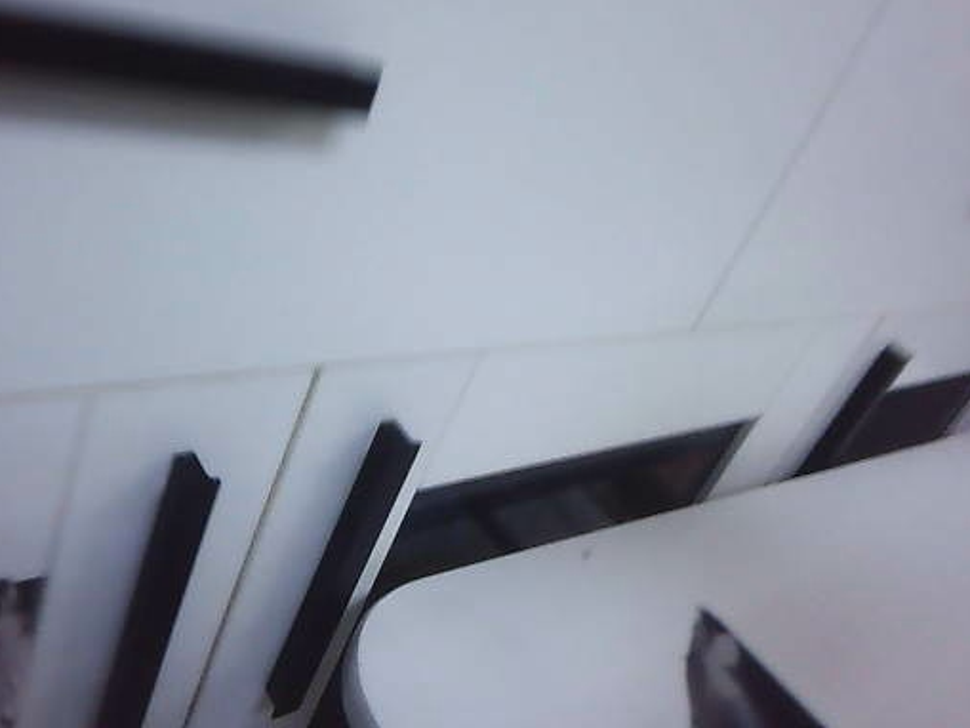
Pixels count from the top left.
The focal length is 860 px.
* **gap fingertips the handle at [389, 456] (inches):** 8
